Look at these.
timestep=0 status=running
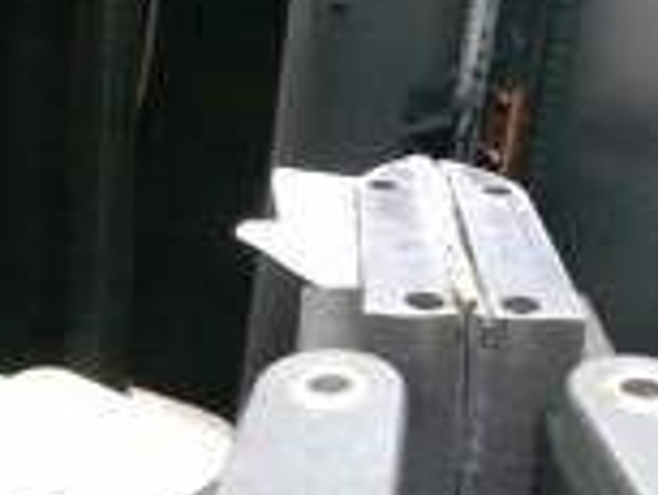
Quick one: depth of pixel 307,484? 0.06 meters
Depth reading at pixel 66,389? 0.72 meters
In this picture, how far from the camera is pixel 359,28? 1.60 meters
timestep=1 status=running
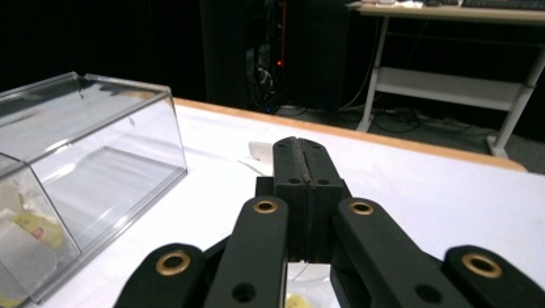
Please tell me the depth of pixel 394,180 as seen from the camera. 0.34 meters
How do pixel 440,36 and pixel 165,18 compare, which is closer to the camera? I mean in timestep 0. Pixel 165,18
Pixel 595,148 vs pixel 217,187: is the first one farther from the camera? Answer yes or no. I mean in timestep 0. Yes
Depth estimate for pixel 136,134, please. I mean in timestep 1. 0.27 meters
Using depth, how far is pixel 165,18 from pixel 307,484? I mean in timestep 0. 1.57 meters
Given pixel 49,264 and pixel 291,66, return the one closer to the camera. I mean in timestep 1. Pixel 49,264
